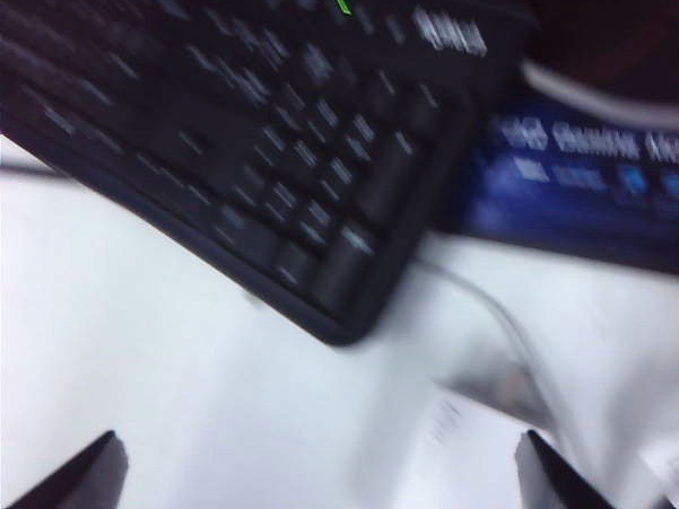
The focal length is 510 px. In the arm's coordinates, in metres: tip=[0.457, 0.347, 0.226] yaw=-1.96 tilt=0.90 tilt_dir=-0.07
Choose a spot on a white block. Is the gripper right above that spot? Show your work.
White block: pixel (458, 447)
Where the gripper would land: (441, 415)
Offset right in the image ≈ 0.005 m
Offset up in the image ≈ -0.011 m
Image right, in the arm's axes = (cos(yaw), sin(yaw)) = (cos(-1.96), sin(-1.96)) = (-0.379, -0.925)
Image up, in the arm's axes = (-sin(yaw), cos(yaw)) = (0.925, -0.379)
Move = offset right × image right + offset up × image up = 0.005 × (-0.379, -0.925) + (-0.011) × (0.925, -0.379) = (-0.012, 0.000) m
Target = tip + move = (0.457, 0.347) + (-0.012, 0.000) = (0.445, 0.347) m
Distance to move = √((-0.012)² + 0.000²) = 0.012 m
Lined up (within 0.02 m)? 0.012 < 0.02, so yes
